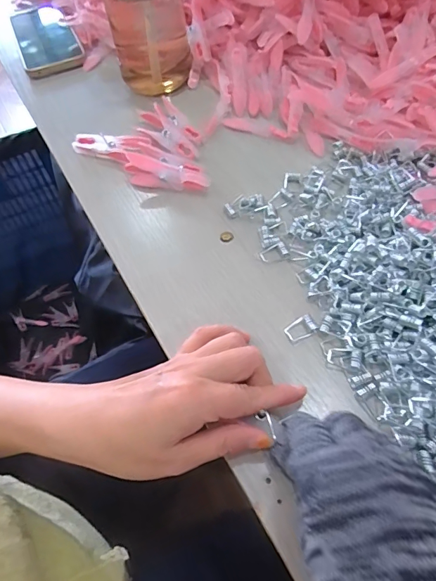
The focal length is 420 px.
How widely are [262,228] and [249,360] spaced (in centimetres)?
14.0

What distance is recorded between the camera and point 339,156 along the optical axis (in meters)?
0.407

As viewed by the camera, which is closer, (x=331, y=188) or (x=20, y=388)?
(x=20, y=388)

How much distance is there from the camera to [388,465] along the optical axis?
194 millimetres

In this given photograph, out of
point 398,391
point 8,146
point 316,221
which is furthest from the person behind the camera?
point 8,146

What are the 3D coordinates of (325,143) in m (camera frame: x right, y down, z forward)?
(0.106, -0.144, 0.418)

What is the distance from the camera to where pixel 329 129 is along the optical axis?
1.379ft

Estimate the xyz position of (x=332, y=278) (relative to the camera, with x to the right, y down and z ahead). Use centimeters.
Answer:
(8.9, -0.9, 32.7)

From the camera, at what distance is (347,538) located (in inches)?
7.17

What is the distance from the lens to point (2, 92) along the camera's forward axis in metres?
1.711

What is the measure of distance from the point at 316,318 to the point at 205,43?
0.354m

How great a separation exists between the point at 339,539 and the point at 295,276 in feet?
0.661

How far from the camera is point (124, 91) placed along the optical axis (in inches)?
19.85

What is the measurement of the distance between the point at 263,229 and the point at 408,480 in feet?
0.756

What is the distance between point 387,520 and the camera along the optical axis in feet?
0.595

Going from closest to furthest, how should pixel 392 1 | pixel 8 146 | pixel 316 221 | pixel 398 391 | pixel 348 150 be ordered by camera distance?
1. pixel 398 391
2. pixel 316 221
3. pixel 348 150
4. pixel 392 1
5. pixel 8 146

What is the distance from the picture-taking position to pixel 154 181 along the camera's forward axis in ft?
1.345

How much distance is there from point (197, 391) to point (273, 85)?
0.357 m

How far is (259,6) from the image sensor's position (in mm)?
473

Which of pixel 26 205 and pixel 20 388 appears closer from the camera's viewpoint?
pixel 20 388

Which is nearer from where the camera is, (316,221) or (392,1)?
(316,221)

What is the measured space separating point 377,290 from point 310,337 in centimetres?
5.9

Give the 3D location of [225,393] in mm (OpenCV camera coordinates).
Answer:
(4, 61, 251)
